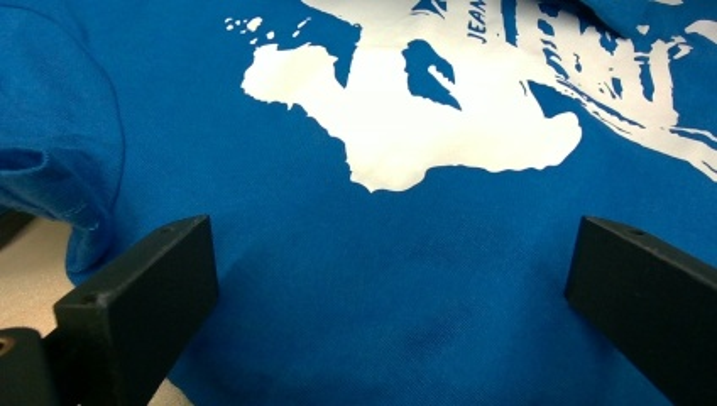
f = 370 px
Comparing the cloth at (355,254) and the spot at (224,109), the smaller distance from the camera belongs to the cloth at (355,254).
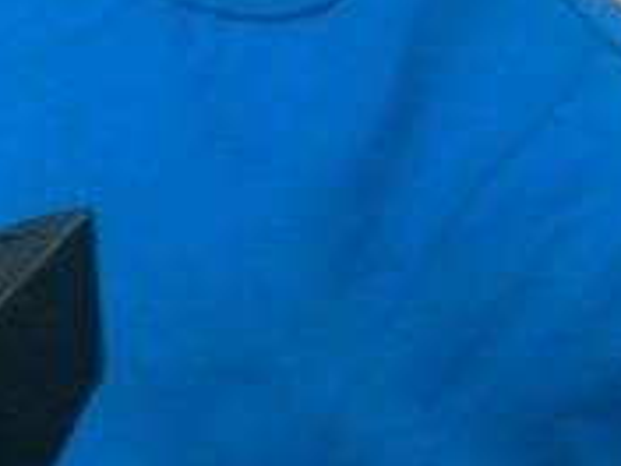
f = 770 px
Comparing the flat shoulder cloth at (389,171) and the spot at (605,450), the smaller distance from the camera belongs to the spot at (605,450).
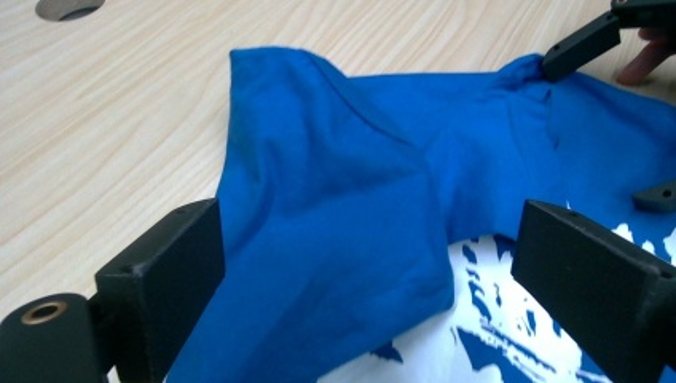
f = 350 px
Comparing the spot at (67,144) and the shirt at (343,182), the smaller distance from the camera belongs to the shirt at (343,182).
